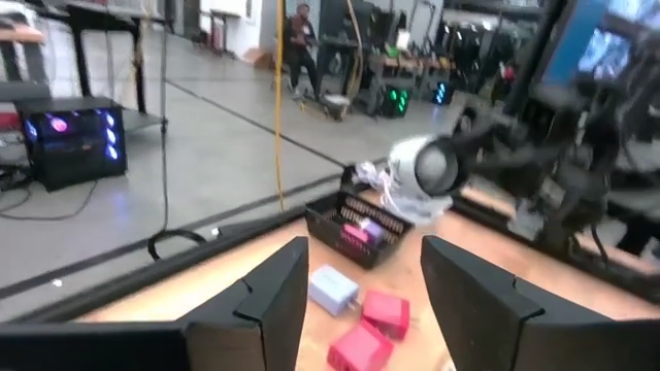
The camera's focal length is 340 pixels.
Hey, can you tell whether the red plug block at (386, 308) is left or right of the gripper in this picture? Right
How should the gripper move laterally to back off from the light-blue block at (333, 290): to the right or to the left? Right
